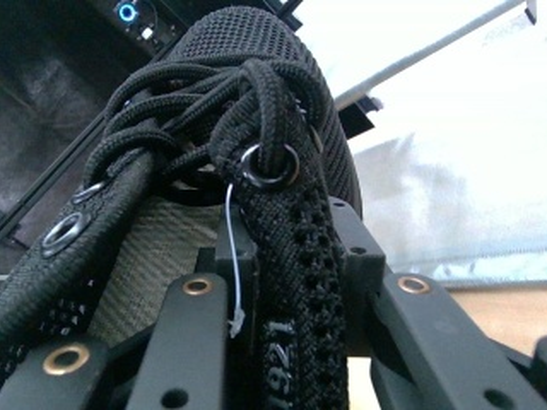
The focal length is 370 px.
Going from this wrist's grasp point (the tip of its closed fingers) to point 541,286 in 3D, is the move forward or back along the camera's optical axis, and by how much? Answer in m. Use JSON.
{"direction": "forward", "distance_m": 0.153}

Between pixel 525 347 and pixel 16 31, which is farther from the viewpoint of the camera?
pixel 16 31

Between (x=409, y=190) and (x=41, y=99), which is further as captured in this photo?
(x=41, y=99)

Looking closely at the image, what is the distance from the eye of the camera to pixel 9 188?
3.590 ft

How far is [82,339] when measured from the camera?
64 mm

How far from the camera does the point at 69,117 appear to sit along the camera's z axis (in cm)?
124.0

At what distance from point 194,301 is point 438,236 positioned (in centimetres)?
33.7

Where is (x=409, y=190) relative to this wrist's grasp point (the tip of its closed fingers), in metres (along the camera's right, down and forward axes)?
(0.152, -0.025, 0.320)

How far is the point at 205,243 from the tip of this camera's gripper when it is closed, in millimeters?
23

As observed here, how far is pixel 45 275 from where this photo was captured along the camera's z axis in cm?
7.1

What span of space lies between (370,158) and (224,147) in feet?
1.582

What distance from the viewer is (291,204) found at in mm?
83

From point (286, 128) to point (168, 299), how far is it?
44 mm

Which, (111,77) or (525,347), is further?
(111,77)

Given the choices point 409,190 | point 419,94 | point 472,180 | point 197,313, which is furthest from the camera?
point 419,94

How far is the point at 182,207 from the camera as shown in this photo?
11.6cm

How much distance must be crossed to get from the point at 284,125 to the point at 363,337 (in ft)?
0.165

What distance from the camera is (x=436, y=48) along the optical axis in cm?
60.6

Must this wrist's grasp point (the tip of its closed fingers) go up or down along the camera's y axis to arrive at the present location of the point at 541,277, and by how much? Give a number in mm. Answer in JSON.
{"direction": "down", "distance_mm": 42}

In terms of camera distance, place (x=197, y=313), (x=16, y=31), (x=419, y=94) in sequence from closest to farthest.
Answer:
(x=197, y=313), (x=419, y=94), (x=16, y=31)

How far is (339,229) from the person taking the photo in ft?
0.302

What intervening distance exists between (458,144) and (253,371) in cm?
41.4

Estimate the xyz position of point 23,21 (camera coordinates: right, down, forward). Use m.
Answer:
(-0.840, -0.617, 1.184)

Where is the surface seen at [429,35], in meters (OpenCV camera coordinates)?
(0.258, -0.281, 0.629)

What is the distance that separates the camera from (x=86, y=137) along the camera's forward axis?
4.032 ft

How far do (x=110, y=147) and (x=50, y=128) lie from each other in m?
1.332

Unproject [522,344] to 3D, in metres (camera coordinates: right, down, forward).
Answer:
(0.162, 0.091, 0.252)
